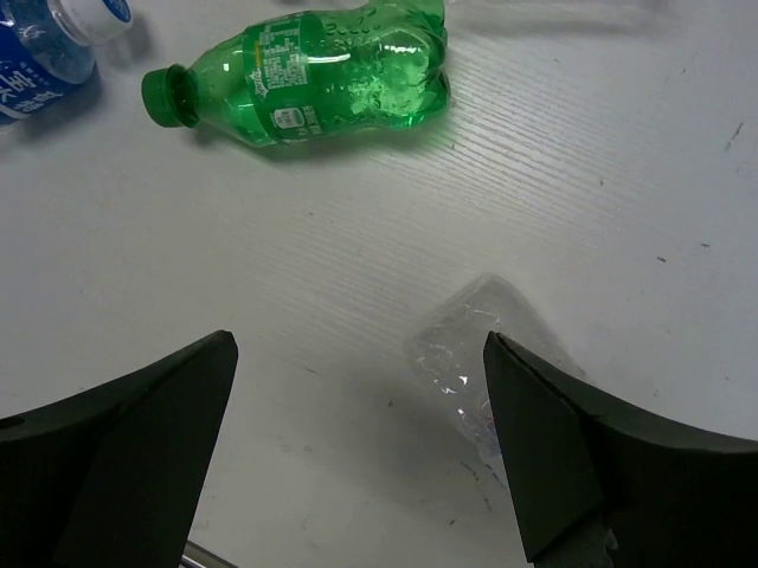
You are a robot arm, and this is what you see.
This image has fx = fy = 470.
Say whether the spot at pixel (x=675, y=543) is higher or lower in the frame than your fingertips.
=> The spot at pixel (x=675, y=543) is lower in the frame.
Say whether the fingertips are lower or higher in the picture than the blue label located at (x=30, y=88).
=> In the picture, the fingertips appear lower than the blue label located at (x=30, y=88).
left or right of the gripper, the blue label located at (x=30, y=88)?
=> From what I can see, left.
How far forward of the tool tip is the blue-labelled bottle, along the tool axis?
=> 18.4 centimetres from the fingertips.
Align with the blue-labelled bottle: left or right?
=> My answer: left.
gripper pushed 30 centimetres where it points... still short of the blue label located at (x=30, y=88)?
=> No.
